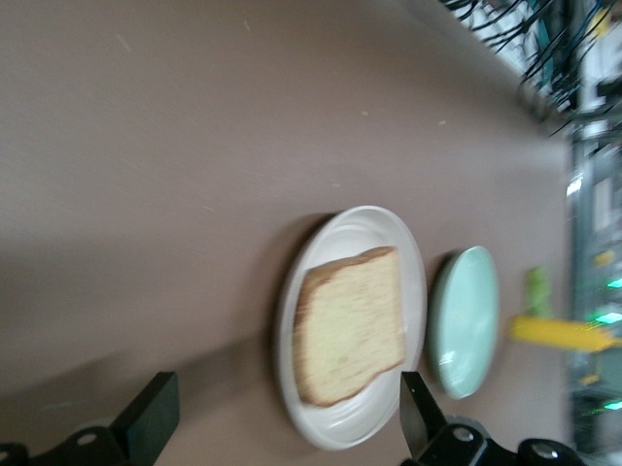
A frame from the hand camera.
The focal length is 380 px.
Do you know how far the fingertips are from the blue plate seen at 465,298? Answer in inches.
around 17.2 inches
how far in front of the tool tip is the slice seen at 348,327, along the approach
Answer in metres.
around 0.143 metres
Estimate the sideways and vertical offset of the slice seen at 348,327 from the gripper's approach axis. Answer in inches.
right: 1.5 inches and down: 1.0 inches
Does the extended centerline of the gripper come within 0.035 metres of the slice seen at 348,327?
nope
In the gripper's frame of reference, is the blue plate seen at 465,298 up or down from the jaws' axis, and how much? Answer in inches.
down: 2.3 inches
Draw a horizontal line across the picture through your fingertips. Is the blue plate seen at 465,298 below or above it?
above
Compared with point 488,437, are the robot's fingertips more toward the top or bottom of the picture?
top
